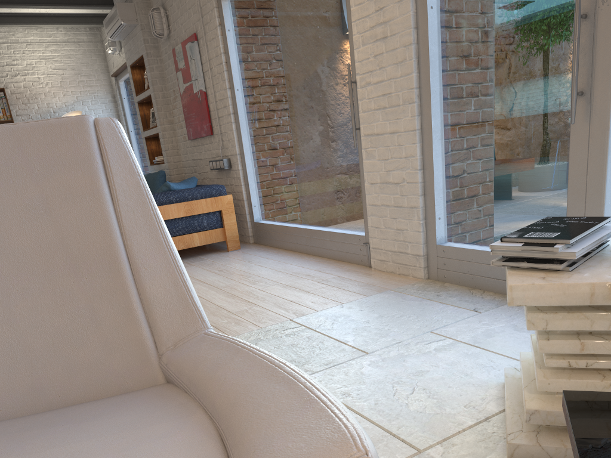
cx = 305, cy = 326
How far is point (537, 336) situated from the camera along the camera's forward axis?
140cm

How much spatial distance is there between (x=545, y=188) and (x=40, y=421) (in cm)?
238

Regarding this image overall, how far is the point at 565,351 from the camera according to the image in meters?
1.34

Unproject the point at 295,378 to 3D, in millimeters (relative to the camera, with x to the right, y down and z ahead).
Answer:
(-16, 85, 836)

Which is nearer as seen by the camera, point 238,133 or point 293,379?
point 293,379

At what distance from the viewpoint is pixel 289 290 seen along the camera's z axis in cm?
341

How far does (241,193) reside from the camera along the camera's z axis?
5.25m

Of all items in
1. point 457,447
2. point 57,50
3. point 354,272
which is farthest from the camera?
point 57,50

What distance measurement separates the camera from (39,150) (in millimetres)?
1141

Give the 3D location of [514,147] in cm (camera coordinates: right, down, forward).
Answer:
(104, -88, 258)

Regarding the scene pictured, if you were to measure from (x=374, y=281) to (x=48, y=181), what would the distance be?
2.47m

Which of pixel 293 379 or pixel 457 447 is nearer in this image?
pixel 293 379

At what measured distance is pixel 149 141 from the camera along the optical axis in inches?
278

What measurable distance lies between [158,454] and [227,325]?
80.8 inches

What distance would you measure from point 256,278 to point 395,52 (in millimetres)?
1743

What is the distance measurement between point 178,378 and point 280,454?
1.56ft

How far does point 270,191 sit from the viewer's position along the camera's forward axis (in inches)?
194

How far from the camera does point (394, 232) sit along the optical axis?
338cm

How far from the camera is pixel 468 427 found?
5.26 feet

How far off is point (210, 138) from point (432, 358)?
4322mm

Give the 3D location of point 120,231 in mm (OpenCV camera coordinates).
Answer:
(-409, -210, 1151)

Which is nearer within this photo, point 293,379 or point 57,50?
point 293,379

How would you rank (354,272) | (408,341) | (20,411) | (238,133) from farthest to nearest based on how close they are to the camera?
(238,133), (354,272), (408,341), (20,411)
